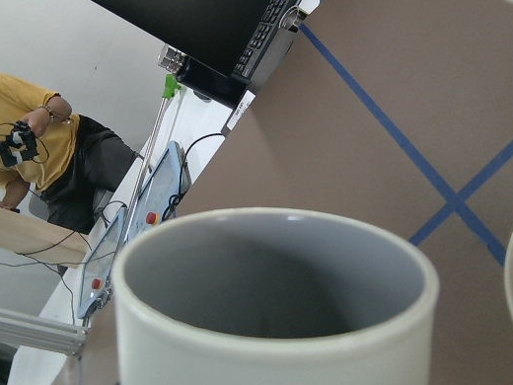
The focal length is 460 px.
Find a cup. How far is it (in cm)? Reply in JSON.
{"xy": [250, 295], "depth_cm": 15.8}
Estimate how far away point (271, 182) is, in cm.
60.0
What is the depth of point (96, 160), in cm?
186.8
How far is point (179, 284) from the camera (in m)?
0.149
